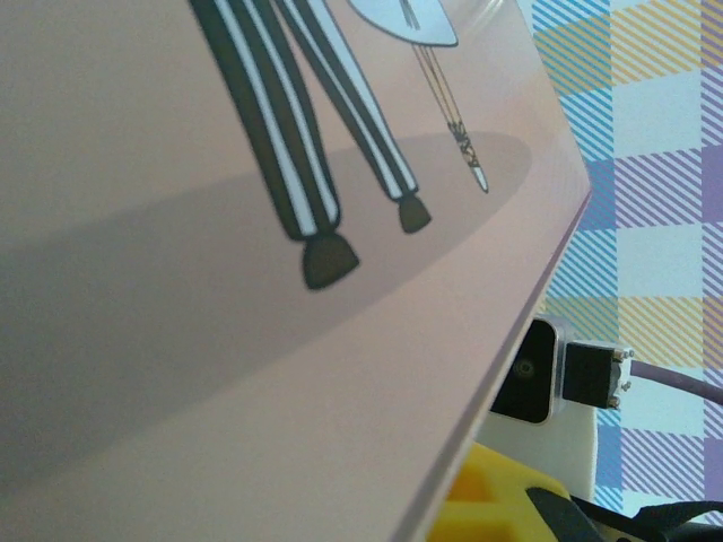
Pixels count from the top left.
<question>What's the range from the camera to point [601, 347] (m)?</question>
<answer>0.176m</answer>
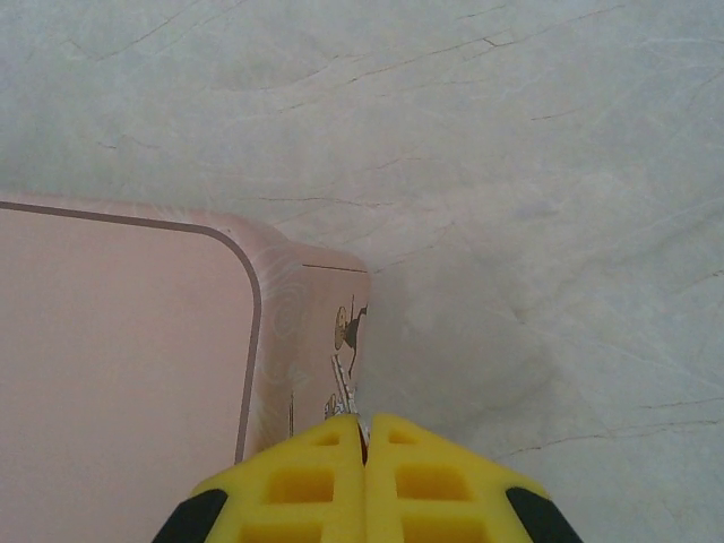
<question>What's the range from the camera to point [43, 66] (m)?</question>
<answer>0.201m</answer>
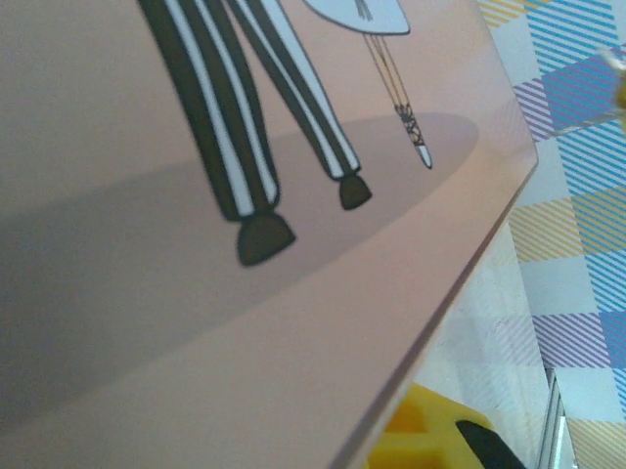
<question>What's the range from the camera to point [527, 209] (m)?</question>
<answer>0.579m</answer>
